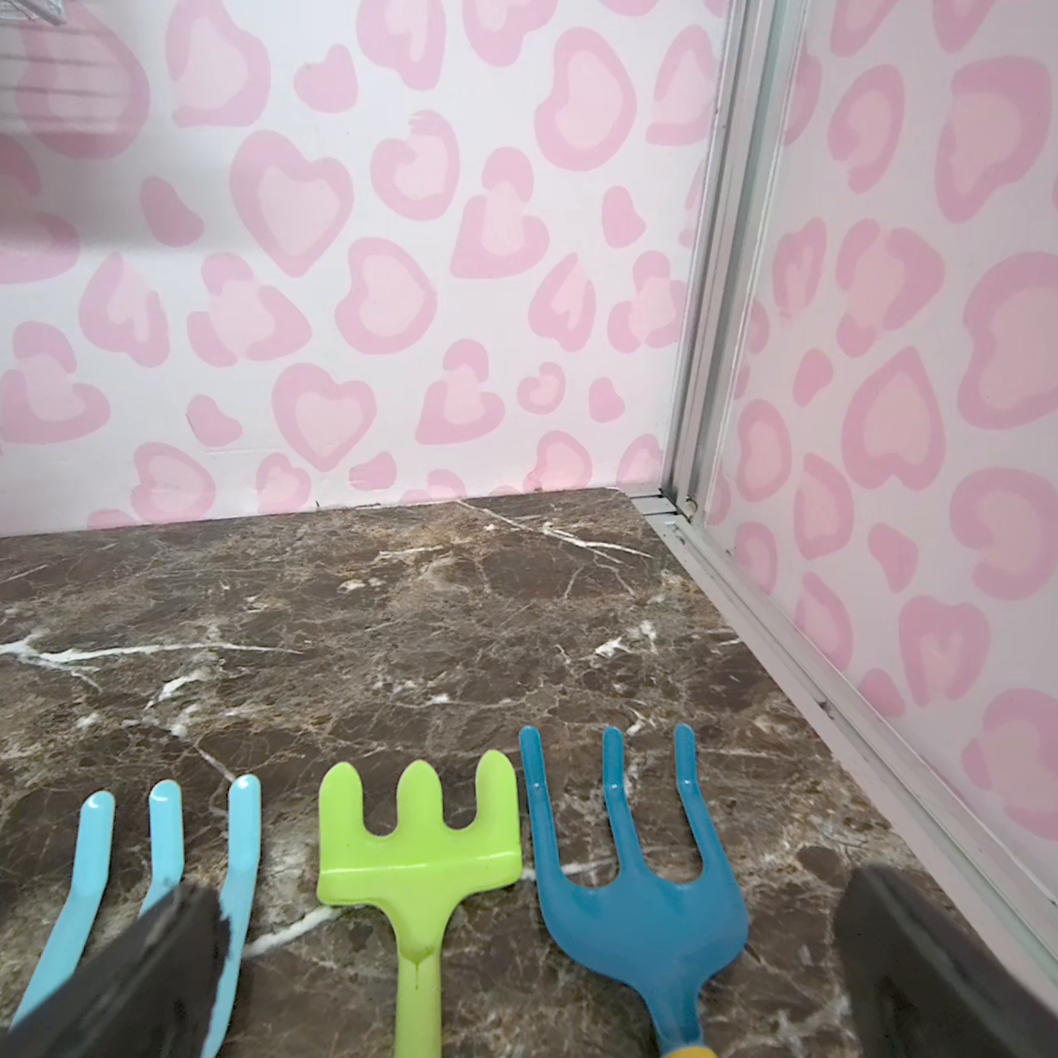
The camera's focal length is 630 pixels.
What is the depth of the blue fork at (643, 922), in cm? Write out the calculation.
Physical size ~ 6.7 cm
Edges: (550, 933), (746, 910)
Size in the image = sqrt((746 - 550)**2 + (933 - 910)**2) = 197 px
Depth = focal length * physical size / size in the image = 630 * 6.7 / 197 = 21.4 cm
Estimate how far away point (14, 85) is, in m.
0.351
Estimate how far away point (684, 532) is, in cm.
48.6
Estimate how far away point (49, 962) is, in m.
0.198
